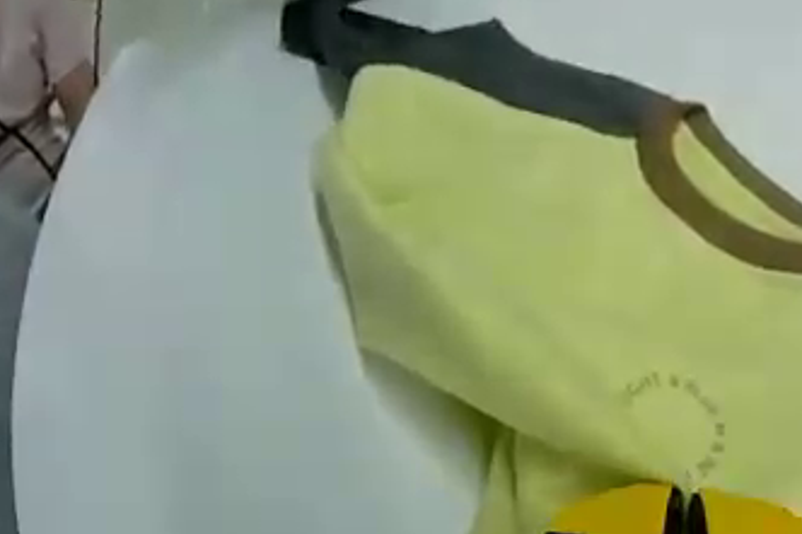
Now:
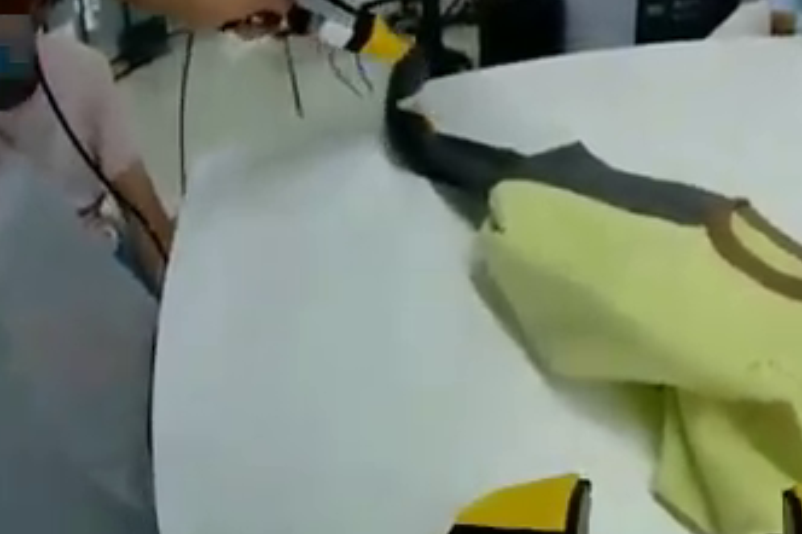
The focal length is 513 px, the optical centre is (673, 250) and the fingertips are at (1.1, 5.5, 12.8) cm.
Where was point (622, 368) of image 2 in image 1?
[446, 378]
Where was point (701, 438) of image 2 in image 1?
[528, 492]
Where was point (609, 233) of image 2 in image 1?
[495, 146]
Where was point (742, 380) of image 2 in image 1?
[616, 417]
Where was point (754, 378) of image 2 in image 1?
[641, 407]
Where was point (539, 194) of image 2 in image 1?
[411, 85]
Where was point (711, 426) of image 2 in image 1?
[543, 481]
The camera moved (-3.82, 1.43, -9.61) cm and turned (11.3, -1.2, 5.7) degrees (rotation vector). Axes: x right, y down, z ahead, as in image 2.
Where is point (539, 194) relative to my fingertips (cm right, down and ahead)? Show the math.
Same point in image 1: (411, 85)
Lens distortion: too large to triangulate
Depth ≈ 31.2 cm
Right of the camera ≈ -8.4 cm
Down from the camera ≈ -3.5 cm
From the fingertips = (right, down, depth) − fingertips = (-8.4, -3.5, 31.2) − (1.1, 5.5, 12.8) = (-9.5, -9.0, 18.4) cm
If I closed now, would that point be between the fingertips? no
